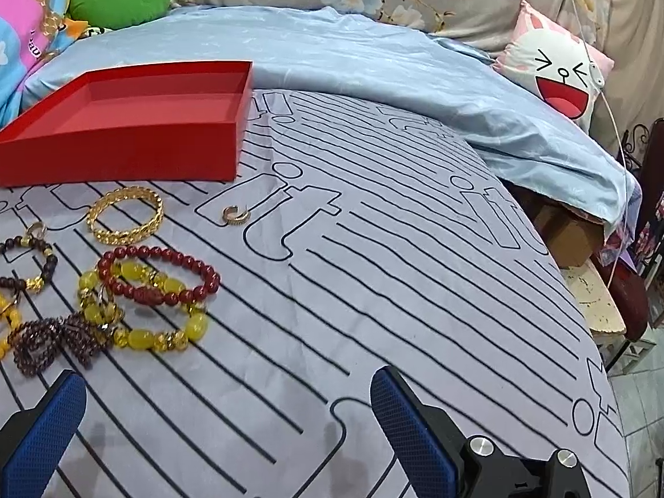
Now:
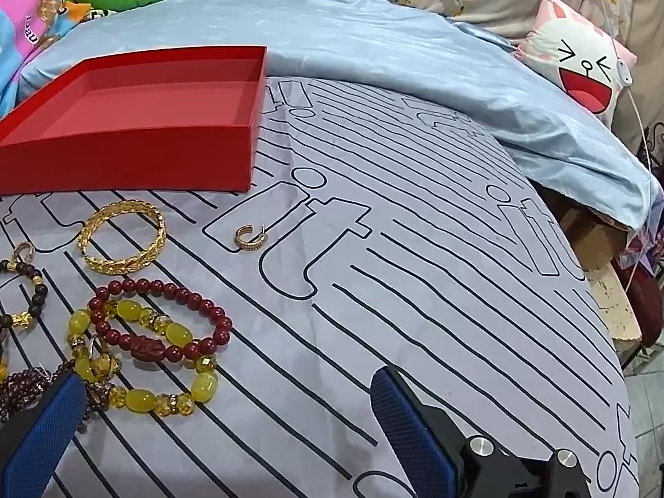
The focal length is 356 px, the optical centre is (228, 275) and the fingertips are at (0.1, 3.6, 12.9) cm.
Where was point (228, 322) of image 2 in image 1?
[216, 277]
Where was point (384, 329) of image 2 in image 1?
[353, 284]
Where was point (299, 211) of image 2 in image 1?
[278, 196]
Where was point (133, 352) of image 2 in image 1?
[136, 299]
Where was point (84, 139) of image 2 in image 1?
[91, 135]
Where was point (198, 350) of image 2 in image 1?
[191, 296]
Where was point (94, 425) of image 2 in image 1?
[99, 363]
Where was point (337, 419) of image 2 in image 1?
[313, 353]
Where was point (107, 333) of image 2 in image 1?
[113, 286]
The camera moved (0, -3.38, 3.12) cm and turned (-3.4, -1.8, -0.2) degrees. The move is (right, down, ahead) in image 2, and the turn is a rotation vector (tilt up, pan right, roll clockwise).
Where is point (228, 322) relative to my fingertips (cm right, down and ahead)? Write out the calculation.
Match in image 1: (216, 277)
Lens distortion: small
Corrected for the turn = (216, 277) rotated by (3.4, 1.8, 0.2) degrees = (227, 256)
Disparity in y = 256 - 322 = -66 px
Pixels from centre = 256 - 275 = -19 px
Depth = (focal length · move down - pixels from centre · move ahead) / disparity = (356 · (-3.38) - (-19) · 3.12) / (-66) = (-1203.28 - (-59.28)) / (-66) = -1144 / (-66) = 17.3 cm
Right of the camera = (x - centre x) · depth / focal length = (228 - 228) · 17.3 / 356 = 0.0 cm
Down from the camera = (y - centre y) · depth / focal length = (322 - 275) · 17.3 / 356 = 2.3 cm
Offset = (right, down, depth) - fingertips = (0.0, 2.3, 17.3) - (0.1, 3.6, 12.9) = (-0.1, -1.3, 4.4) cm
Would the fingertips close on that exact spot? no
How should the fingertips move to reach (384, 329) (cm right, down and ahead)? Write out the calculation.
Match in image 1: (353, 284)
Lens distortion: small
Corrected for the turn = (353, 284) rotated by (3.4, 1.8, 0.2) degrees = (366, 263)
Disparity in y = 263 - 329 = -66 px
Pixels from centre = 263 - 275 = -12 px
Depth = (focal length · move down - pixels from centre · move ahead) / disparity = (356 · (-3.38) - (-12) · 3.12) / (-66) = (-1203.28 - (-37.44)) / (-66) = -1165.84 / (-66) = 17.7 cm
Right of the camera ≈ 8.4 cm
Down from the camera ≈ 2.9 cm
Offset = (right, down, depth) - fingertips = (8.4, 2.9, 17.7) - (0.1, 3.6, 12.9) = (8.3, -0.7, 4.8) cm
Would the fingertips close on that exact spot? no
